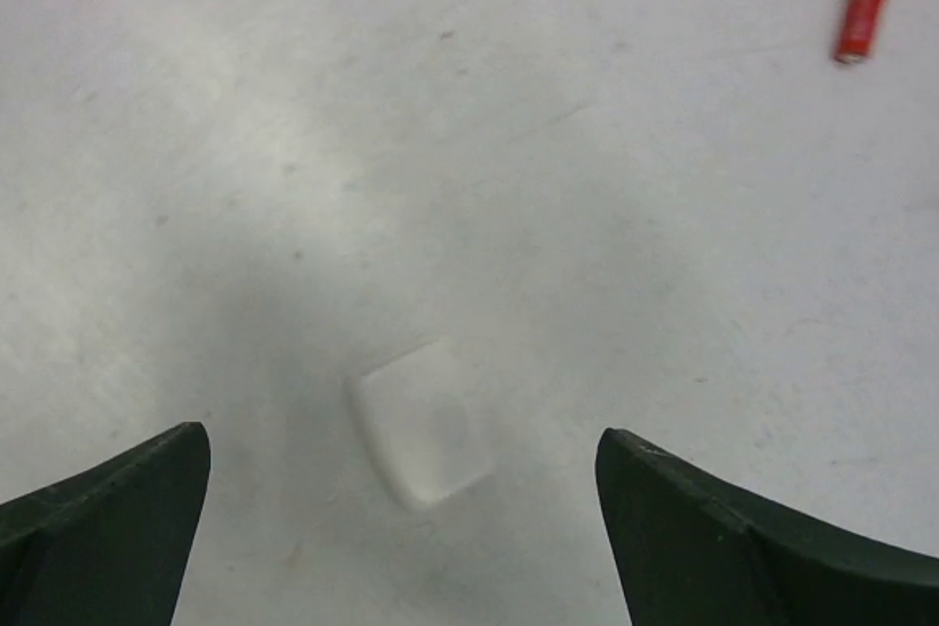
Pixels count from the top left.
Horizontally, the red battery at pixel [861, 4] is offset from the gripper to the right.
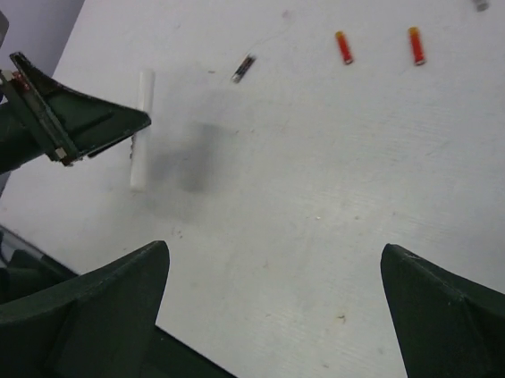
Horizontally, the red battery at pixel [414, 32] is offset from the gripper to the right.
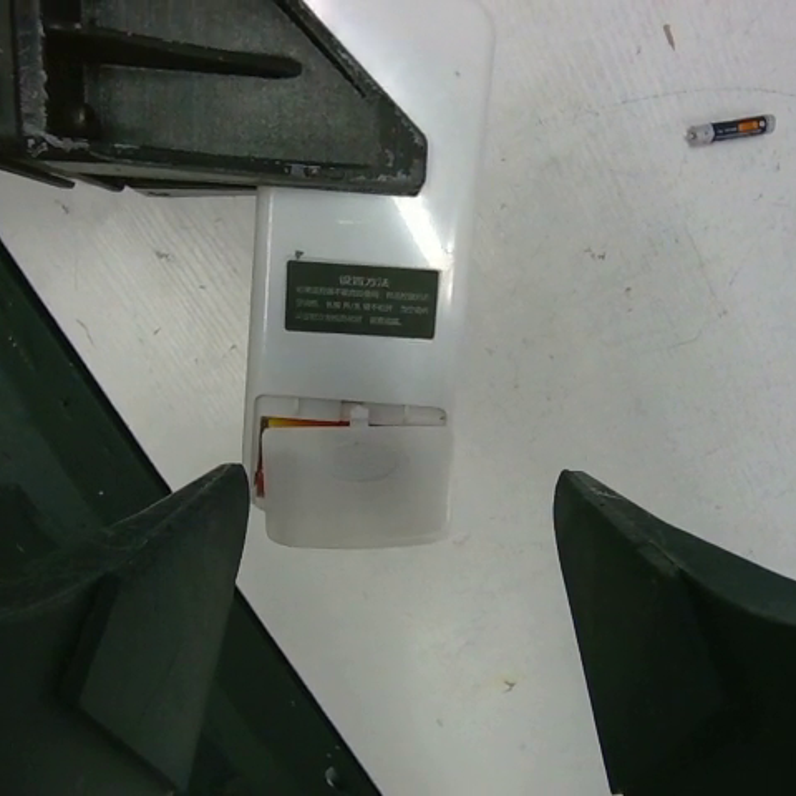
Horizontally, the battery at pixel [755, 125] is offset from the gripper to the right.
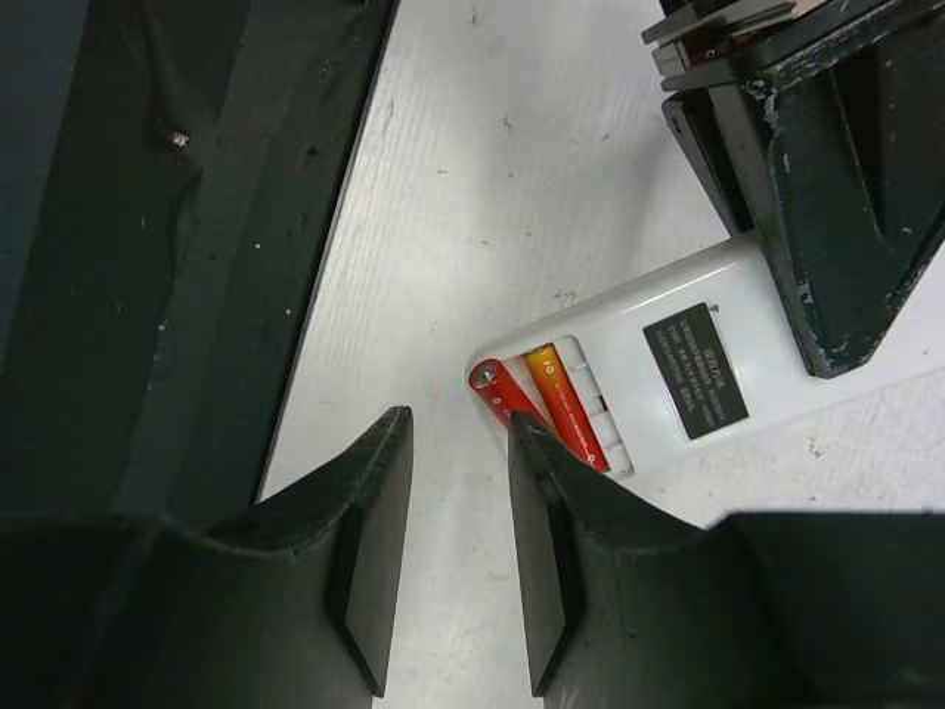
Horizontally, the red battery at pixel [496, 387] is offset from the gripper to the right.
